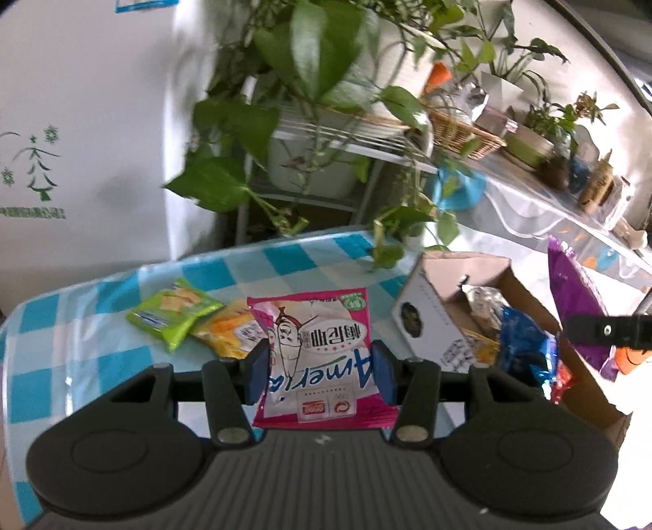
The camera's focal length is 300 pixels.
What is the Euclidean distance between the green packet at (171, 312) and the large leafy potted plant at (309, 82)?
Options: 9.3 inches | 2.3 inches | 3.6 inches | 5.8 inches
9.3 inches

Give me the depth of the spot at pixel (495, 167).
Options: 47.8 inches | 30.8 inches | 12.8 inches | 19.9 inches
19.9 inches

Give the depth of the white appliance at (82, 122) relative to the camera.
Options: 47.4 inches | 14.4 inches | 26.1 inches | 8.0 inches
8.0 inches

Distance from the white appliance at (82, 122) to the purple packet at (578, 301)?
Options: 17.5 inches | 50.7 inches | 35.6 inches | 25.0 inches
17.5 inches

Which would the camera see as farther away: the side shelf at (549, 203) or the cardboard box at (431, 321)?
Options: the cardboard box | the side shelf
the side shelf

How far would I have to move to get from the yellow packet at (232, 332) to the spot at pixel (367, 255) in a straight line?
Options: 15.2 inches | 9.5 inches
9.5 inches

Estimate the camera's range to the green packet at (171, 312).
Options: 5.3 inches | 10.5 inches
10.5 inches

